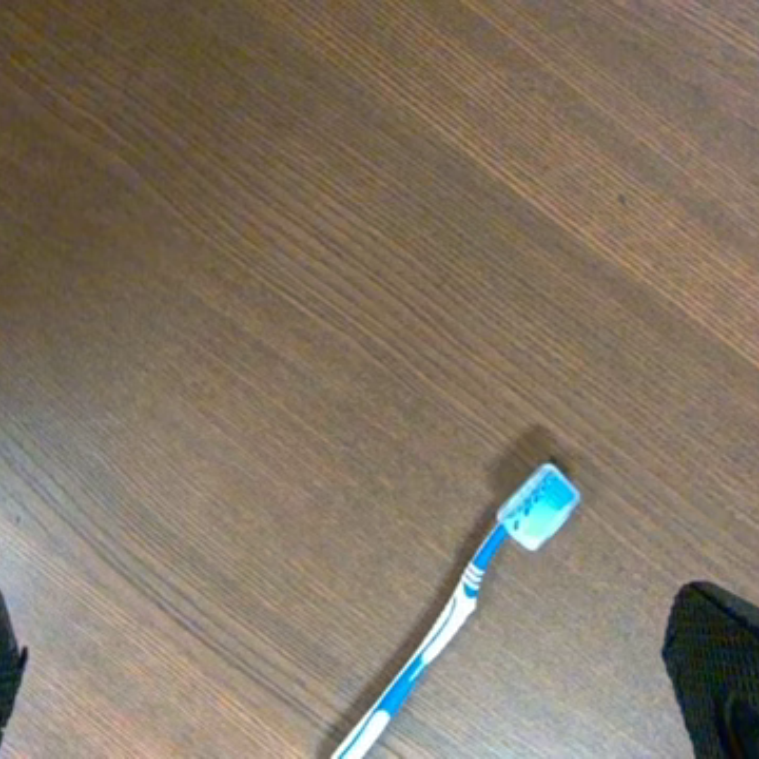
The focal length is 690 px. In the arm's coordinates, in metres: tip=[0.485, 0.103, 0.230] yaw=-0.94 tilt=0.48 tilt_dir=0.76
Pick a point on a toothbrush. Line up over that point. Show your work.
Toothbrush: at (538, 509)
Spot straight below the gripper: (380, 460)
Gap right in the picture ~ 0.073 m
Gap up in the picture ~ -0.020 m
Picture right, in the arm's axes = (cos(yaw), sin(yaw)) = (cos(-0.94), sin(-0.94)) = (0.590, -0.808)
Picture up, in the arm's axes = (-sin(yaw), cos(yaw)) = (0.808, 0.590)
Move = gap right * picture right + gap up * picture up = 0.073 * (0.590, -0.808) + (-0.020) * (0.808, 0.590) = (0.027, -0.071) m
Goal = tip + move = (0.485, 0.103) + (0.027, -0.071) = (0.512, 0.032) m
Distance to move = sqrt(0.027**2 + (-0.071)**2) = 0.076 m
Lined up already (within 0.02 m)? 0.076 >= 0.02, so no
